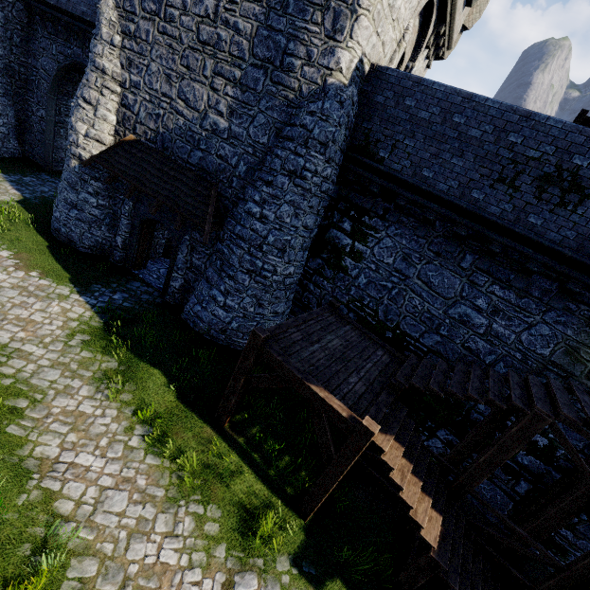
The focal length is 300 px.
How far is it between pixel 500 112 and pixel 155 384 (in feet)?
38.3

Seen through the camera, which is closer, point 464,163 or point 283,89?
point 464,163

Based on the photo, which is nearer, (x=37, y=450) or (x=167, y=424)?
(x=37, y=450)

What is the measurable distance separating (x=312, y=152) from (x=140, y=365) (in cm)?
794

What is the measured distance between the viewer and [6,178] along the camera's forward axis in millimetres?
15937

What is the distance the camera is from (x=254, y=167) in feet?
32.6

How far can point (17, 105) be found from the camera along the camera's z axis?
18172 millimetres

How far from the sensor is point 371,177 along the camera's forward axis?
9.81 metres

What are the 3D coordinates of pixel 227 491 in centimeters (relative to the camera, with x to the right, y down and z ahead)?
(-154, 446, 690)

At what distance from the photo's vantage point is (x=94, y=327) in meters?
9.87

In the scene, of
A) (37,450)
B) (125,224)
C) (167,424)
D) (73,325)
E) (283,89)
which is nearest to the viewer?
(37,450)

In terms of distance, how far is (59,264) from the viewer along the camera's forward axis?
11.8m

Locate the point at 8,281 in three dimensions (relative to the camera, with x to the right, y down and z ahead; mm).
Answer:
(-9505, -439, 10040)

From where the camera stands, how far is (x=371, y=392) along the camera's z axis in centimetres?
701

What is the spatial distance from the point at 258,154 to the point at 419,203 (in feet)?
17.3

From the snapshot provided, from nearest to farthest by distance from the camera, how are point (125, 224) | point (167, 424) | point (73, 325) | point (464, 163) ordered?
point (167, 424), point (464, 163), point (73, 325), point (125, 224)

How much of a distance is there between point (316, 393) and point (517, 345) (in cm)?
652

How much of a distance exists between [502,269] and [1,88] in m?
26.2

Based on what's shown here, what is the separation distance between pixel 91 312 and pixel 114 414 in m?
4.38

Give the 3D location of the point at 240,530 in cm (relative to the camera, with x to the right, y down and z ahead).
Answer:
(-115, 494, 634)

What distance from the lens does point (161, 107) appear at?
1080 centimetres

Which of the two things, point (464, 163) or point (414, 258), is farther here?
point (414, 258)

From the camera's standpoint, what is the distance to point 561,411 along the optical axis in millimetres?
5734
